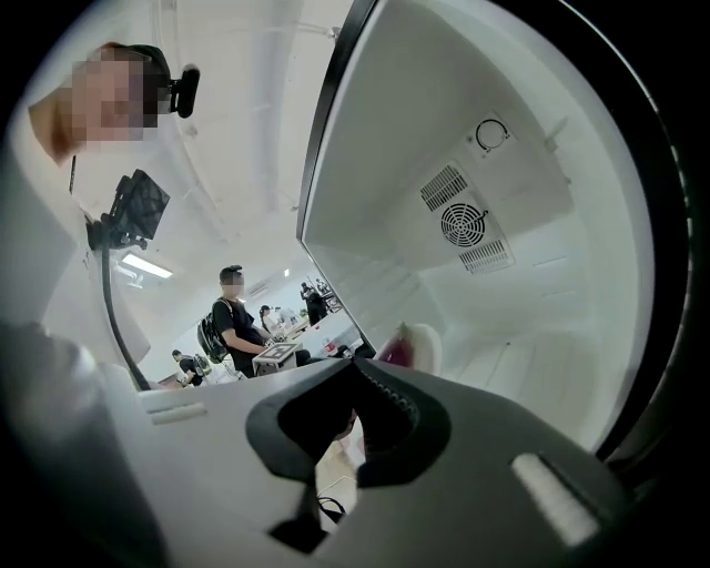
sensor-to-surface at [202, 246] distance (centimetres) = 305.0
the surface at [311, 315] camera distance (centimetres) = 281.5
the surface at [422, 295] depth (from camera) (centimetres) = 43.8
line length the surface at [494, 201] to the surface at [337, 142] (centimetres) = 25.0
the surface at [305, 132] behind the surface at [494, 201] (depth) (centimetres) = 214.3
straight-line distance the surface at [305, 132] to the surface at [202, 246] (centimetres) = 331.7
